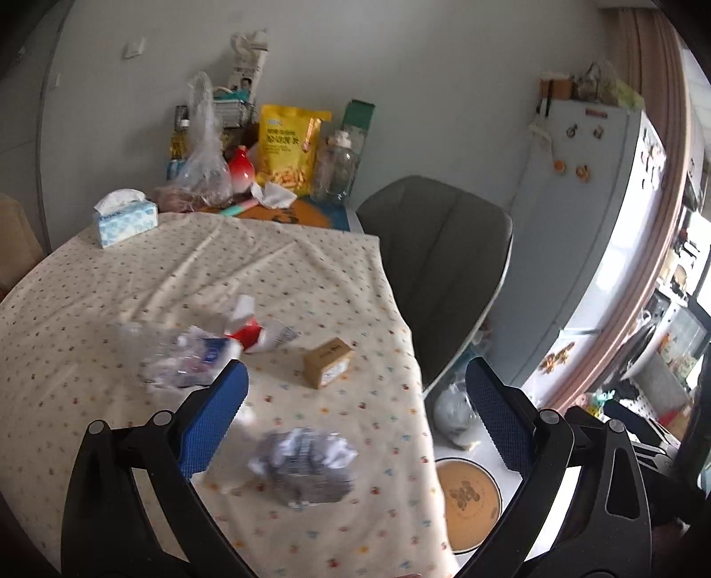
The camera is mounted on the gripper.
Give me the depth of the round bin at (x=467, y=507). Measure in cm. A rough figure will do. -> 49 centimeters.
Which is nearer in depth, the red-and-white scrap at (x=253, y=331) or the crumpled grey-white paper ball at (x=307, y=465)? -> The crumpled grey-white paper ball.
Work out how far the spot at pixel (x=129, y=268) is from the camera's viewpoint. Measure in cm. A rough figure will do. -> 33 centimeters.
